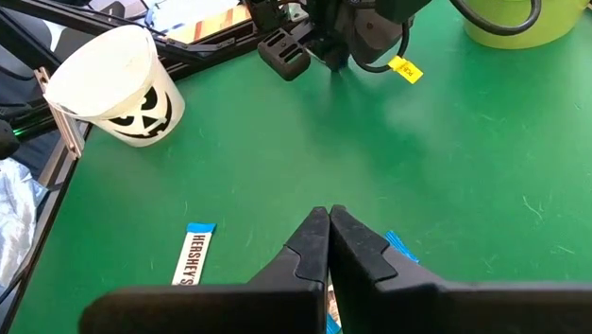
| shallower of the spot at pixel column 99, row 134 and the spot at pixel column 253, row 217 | spot at pixel column 253, row 217 |
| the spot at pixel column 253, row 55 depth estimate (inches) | 19.7 |
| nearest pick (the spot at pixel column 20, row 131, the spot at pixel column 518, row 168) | spot at pixel column 518, row 168 |
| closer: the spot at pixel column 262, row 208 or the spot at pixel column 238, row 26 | spot at pixel column 262, row 208 |
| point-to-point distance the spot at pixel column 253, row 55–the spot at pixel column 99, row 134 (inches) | 11.5 |
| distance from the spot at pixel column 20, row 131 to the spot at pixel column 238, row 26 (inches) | 19.1 |
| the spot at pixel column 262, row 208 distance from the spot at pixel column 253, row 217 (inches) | 0.5 |
